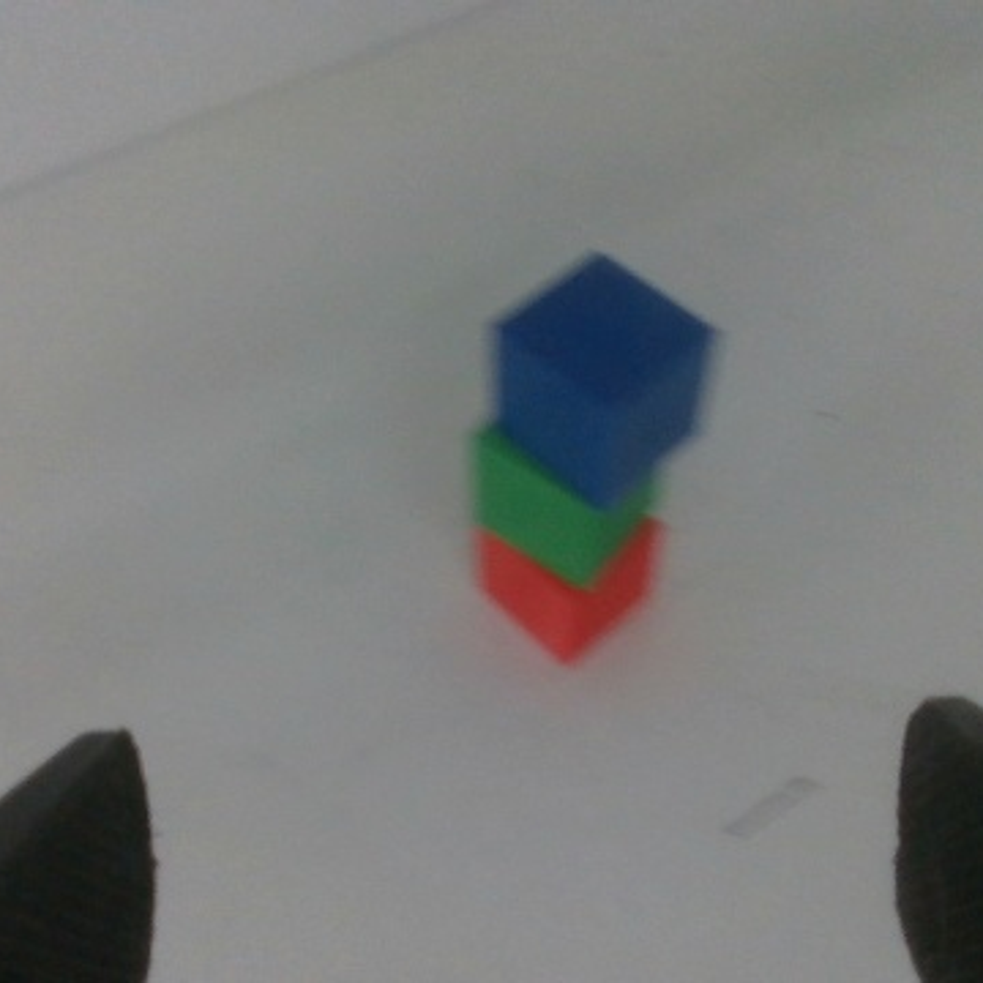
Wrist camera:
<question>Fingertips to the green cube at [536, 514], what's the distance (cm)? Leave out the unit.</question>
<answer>31.7</answer>
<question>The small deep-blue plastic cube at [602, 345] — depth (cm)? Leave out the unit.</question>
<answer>38.3</answer>
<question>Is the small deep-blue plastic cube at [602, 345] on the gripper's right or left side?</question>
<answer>right</answer>
